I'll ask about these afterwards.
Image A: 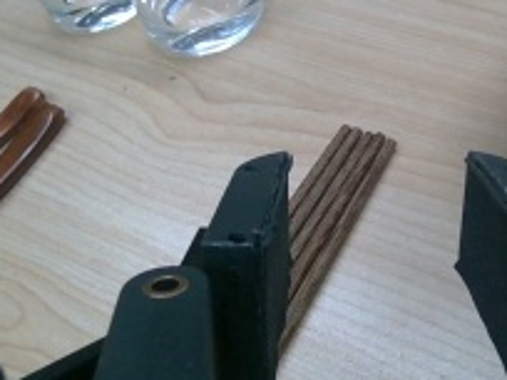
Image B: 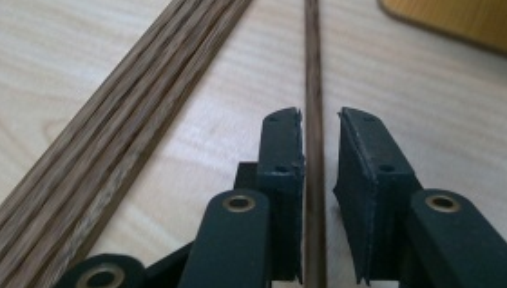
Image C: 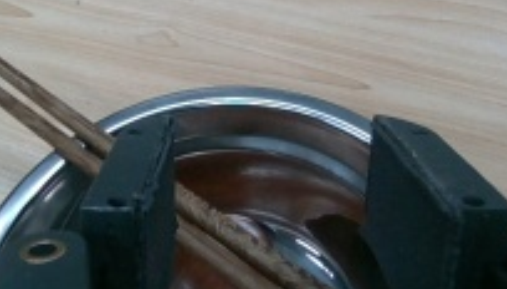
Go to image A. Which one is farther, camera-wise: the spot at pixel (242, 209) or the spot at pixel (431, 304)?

the spot at pixel (431, 304)

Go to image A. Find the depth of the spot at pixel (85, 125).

26.9 centimeters

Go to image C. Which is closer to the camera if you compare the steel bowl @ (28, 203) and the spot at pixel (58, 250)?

the spot at pixel (58, 250)

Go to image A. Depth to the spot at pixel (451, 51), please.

23.8 centimeters

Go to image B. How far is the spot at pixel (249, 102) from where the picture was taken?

13.6 centimeters

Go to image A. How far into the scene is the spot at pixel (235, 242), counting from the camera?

7.6 centimeters

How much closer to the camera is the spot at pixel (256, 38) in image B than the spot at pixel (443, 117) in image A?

7.1 centimeters

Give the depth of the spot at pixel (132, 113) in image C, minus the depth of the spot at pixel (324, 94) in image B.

3.4 centimeters

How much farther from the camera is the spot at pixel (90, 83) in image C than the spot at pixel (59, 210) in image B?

11.8 centimeters

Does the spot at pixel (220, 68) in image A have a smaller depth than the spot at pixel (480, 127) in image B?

no

